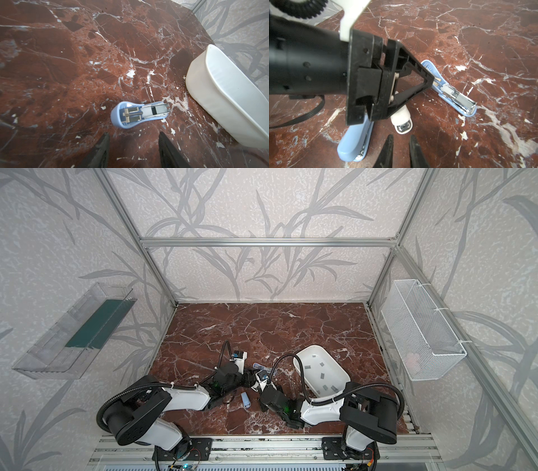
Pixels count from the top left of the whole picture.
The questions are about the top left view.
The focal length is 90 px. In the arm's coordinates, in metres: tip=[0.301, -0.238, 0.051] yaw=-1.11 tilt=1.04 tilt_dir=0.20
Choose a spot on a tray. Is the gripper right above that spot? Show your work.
Tray: pixel (211, 93)
Spot straight below the gripper: (120, 139)
Gap right in the image ≈ 0.167 m
Gap up in the image ≈ 0.072 m
Image right, in the arm's axes = (cos(yaw), sin(yaw)) = (cos(-1.11), sin(-1.11)) = (0.445, -0.896)
Image up, in the arm's axes = (-sin(yaw), cos(yaw)) = (0.896, 0.445)
Move = gap right × image right + gap up × image up = 0.167 × (0.445, -0.896) + 0.072 × (0.896, 0.445) = (0.139, -0.118) m
Goal = tip + move = (0.301, -0.238) + (0.139, -0.118) = (0.440, -0.356) m
Distance to move = √(0.139² + (-0.118)²) = 0.182 m
Lined up (within 0.02 m)? 0.182 ≥ 0.02, so no
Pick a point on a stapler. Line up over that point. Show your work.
Stapler: pixel (140, 114)
Spot straight below the gripper: (120, 139)
Gap right in the image ≈ 0.019 m
Gap up in the image ≈ 0.026 m
Image right, in the arm's axes = (cos(yaw), sin(yaw)) = (cos(-1.11), sin(-1.11)) = (0.445, -0.896)
Image up, in the arm's axes = (-sin(yaw), cos(yaw)) = (0.896, 0.445)
Move = gap right × image right + gap up × image up = 0.019 × (0.445, -0.896) + 0.026 × (0.896, 0.445) = (0.032, -0.005) m
Goal = tip + move = (0.301, -0.238) + (0.032, -0.005) = (0.333, -0.243) m
Distance to move = √(0.032² + (-0.005)²) = 0.032 m
Lined up before moving (within 0.02 m)? 0.032 ≥ 0.02, so no
